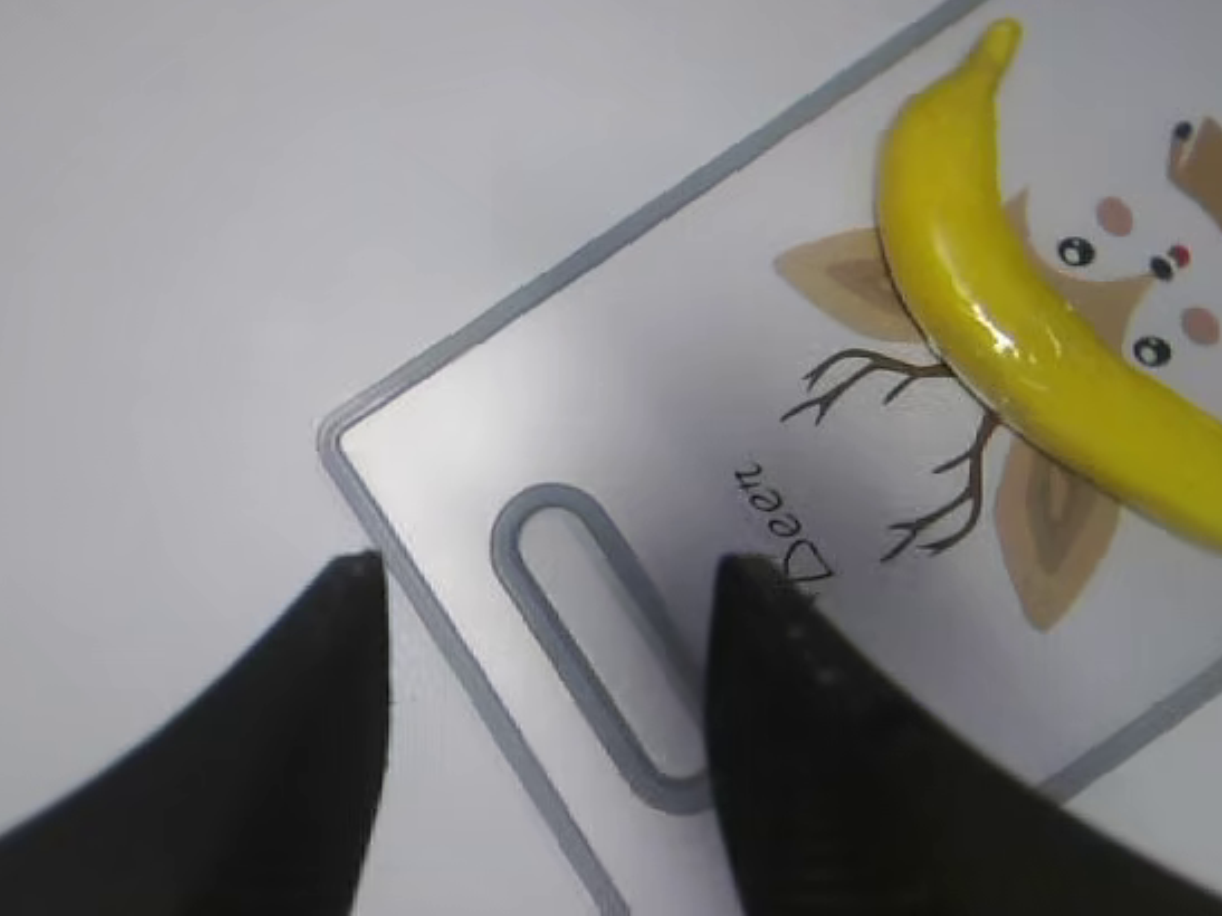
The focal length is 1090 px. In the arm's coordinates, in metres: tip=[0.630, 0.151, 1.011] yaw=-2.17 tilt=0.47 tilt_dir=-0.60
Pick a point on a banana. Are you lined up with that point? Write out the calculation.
Banana: pixel (972, 289)
Going straight down, the gripper lands at: (535, 527)
Offset right in the image ≈ 0.126 m
Offset up in the image ≈ 0.073 m
Image right, in the arm's axes = (cos(yaw), sin(yaw)) = (cos(-2.17), sin(-2.17)) = (-0.564, -0.826)
Image up, in the arm's axes = (-sin(yaw), cos(yaw)) = (0.826, -0.564)
Move = offset right · image right + offset up · image up = 0.126 · (-0.564, -0.826) + 0.073 · (0.826, -0.564) = (-0.011, -0.145) m
Target = tip + move = (0.630, 0.151) + (-0.011, -0.145) = (0.619, 0.006) m
Distance to move = √((-0.011)² + (-0.145)²) = 0.145 m
Lined up (within 0.02 m)? 0.145 ≥ 0.02, so no
